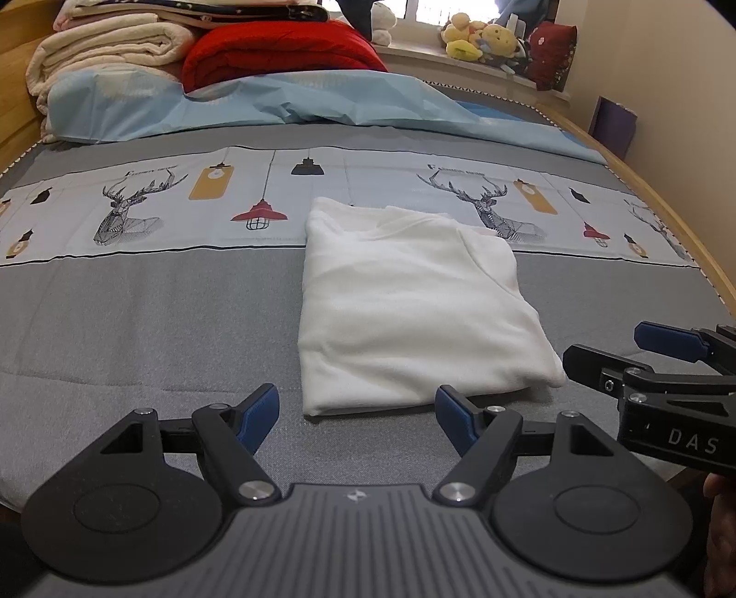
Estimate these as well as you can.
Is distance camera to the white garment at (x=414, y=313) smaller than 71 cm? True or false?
true
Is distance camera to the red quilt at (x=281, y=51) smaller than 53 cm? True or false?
false
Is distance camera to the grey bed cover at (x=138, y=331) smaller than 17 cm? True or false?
false
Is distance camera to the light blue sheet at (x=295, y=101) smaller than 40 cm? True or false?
false
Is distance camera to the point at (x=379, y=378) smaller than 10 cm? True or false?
false
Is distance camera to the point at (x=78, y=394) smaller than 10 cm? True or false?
false
